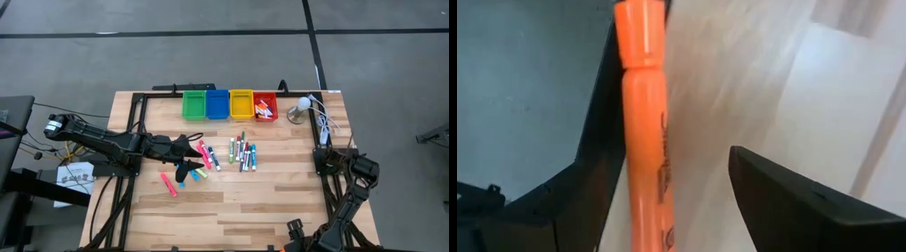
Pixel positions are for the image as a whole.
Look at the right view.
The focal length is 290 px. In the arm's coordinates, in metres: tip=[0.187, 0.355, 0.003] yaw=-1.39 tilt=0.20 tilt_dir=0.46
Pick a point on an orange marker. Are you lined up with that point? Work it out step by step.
Orange marker: pixel (644, 105)
Where the gripper would land: (669, 155)
Gap right in the picture ≈ -0.009 m
Gap up in the picture ≈ 0.019 m
Picture right, in the arm's axes = (cos(yaw), sin(yaw)) = (cos(-1.39), sin(-1.39)) = (0.180, -0.984)
Picture up, in the arm's axes = (-sin(yaw), cos(yaw)) = (0.984, 0.180)
Move = gap right · picture right + gap up · picture up = -0.009 · (0.180, -0.984) + 0.019 · (0.984, 0.180) = (0.017, 0.012) m
Target = tip + move = (0.187, 0.355) + (0.017, 0.012) = (0.204, 0.367) m
Length of the move = √(0.017² + 0.012²) = 0.021 m
Lined up (within 0.02 m)? 0.021 ≥ 0.02, so no
